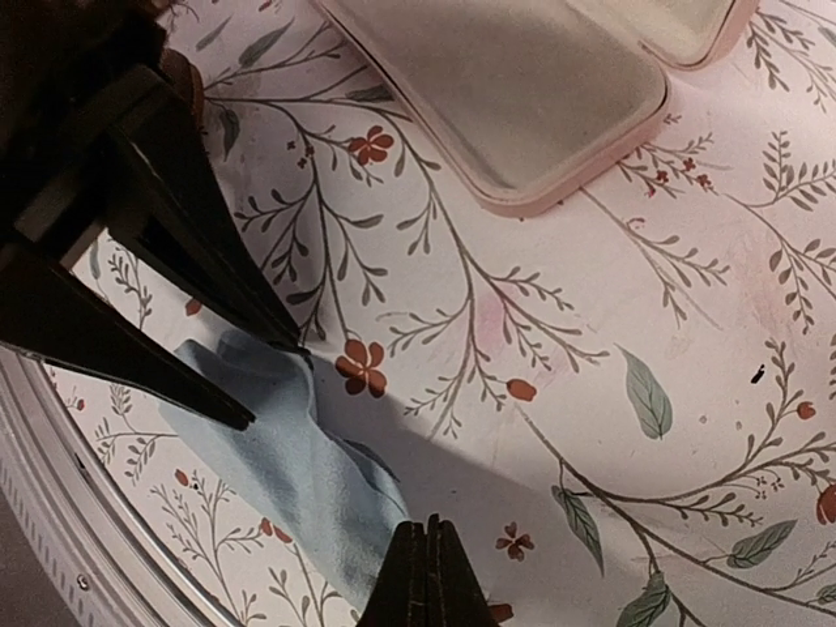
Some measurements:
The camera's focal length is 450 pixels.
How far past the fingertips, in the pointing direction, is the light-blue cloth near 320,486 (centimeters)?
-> 2.6 centimeters
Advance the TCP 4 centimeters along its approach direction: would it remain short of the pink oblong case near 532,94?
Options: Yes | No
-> Yes
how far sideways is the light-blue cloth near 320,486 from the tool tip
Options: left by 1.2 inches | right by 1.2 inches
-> left by 1.2 inches
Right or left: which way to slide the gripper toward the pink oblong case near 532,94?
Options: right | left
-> right
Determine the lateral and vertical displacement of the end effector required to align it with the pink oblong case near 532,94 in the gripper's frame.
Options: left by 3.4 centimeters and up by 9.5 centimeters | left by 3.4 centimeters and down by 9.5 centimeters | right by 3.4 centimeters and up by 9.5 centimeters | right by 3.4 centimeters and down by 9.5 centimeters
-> right by 3.4 centimeters and up by 9.5 centimeters
